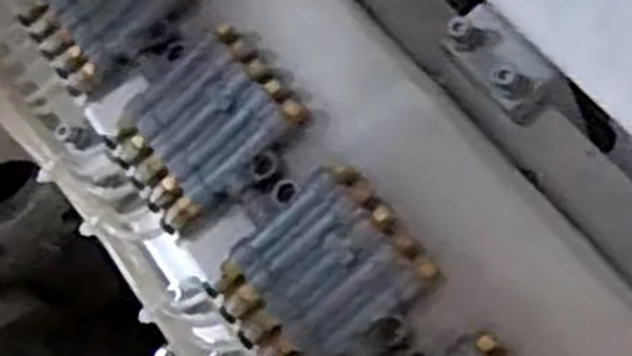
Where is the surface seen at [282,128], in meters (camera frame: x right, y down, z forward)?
(-0.016, -0.024, 0.537)

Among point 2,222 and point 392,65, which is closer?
point 392,65

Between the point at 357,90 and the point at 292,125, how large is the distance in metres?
0.037

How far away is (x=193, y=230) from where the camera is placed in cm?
54.2

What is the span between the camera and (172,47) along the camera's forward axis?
577 mm

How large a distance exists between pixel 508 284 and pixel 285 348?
105 millimetres

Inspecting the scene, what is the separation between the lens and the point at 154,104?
571 mm

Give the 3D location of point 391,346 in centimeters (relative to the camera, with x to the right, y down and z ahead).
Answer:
(3.3, 7.3, 47.5)

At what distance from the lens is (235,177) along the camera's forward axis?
53.5 centimetres

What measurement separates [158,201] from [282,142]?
0.234 ft

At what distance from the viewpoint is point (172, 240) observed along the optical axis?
551 millimetres

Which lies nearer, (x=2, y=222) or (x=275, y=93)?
(x=275, y=93)

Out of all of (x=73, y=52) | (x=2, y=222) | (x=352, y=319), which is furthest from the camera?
(x=2, y=222)

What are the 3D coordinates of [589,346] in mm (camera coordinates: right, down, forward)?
(112, 69, 450)

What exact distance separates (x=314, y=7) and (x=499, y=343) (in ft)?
0.696

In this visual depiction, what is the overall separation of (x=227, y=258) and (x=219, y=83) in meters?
0.094

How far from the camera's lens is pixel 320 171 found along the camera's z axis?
1.706ft

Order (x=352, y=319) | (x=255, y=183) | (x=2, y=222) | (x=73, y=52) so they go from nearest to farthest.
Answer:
(x=352, y=319) → (x=255, y=183) → (x=73, y=52) → (x=2, y=222)

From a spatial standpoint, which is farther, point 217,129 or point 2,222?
point 2,222

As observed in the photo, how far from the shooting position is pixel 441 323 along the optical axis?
47.5 centimetres

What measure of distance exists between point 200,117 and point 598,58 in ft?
1.160

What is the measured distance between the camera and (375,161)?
1.695 ft

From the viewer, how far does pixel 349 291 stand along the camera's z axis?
48.6 centimetres
